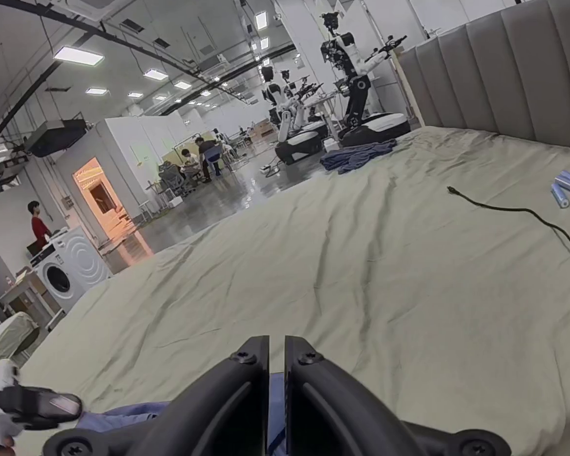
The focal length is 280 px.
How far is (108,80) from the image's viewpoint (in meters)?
6.15

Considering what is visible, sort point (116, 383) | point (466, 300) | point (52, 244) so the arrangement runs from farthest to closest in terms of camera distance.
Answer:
1. point (52, 244)
2. point (116, 383)
3. point (466, 300)

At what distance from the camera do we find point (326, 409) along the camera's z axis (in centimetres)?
6.7

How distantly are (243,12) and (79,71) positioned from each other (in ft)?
15.27

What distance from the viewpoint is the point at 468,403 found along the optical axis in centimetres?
19.7

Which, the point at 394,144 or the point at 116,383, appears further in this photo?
the point at 394,144

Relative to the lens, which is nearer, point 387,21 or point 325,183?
point 325,183

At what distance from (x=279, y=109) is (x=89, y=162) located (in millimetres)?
5819

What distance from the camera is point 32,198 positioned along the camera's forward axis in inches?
223.34

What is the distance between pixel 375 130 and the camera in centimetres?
246.7

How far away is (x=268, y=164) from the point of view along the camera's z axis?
485.8 centimetres

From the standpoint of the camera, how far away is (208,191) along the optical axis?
236.90 inches

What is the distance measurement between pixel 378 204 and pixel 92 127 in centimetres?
820.0

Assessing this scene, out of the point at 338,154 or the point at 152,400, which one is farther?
the point at 338,154

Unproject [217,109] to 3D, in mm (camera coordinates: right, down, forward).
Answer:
(-1883, -3329, 7168)

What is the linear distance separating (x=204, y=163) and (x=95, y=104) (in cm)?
395.8

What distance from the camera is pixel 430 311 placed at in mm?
326

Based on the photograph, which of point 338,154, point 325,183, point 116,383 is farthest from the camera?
point 338,154

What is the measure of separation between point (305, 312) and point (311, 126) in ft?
15.49

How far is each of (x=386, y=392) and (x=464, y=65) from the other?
917mm

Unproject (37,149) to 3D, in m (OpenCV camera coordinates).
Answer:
(-6.350, -2.026, 5.058)

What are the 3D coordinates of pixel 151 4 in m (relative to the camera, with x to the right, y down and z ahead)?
(-3.261, -5.539, 4.861)

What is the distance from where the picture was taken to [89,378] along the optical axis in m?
0.49
